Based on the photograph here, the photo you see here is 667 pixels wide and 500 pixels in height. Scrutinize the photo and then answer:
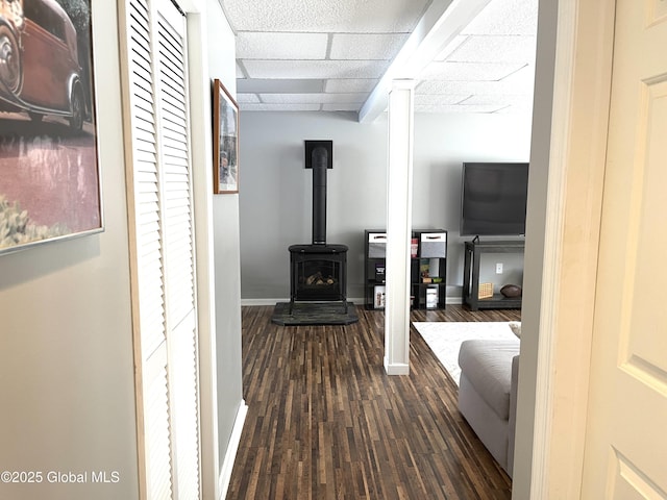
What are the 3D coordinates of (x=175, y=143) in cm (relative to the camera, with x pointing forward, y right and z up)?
(173, -56, 38)

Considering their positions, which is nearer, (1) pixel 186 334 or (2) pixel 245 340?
(1) pixel 186 334

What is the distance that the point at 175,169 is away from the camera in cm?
173

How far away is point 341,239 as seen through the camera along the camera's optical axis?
625cm

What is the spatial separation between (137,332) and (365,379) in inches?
114

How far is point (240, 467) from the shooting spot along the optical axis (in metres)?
2.60

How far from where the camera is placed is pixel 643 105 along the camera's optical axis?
1.06 m

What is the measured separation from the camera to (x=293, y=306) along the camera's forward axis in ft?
18.9

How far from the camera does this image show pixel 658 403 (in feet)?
3.35

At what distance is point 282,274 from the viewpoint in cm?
625

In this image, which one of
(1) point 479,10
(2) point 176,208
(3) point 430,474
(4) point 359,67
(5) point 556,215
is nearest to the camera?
(5) point 556,215

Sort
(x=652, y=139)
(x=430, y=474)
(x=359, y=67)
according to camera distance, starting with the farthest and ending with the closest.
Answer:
(x=359, y=67)
(x=430, y=474)
(x=652, y=139)

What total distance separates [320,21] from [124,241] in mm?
2043

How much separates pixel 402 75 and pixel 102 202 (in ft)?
10.1

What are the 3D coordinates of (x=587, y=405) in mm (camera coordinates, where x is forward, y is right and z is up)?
(1265, 661, -406)

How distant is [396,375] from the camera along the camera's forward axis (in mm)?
3916

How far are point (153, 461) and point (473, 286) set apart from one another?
200 inches

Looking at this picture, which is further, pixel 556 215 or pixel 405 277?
pixel 405 277

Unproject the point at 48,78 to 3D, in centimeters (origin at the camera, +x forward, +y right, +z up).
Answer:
(69, -41, 24)

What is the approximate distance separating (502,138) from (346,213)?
2.19 m

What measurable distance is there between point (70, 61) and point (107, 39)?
0.85 ft

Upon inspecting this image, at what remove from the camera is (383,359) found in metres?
4.27
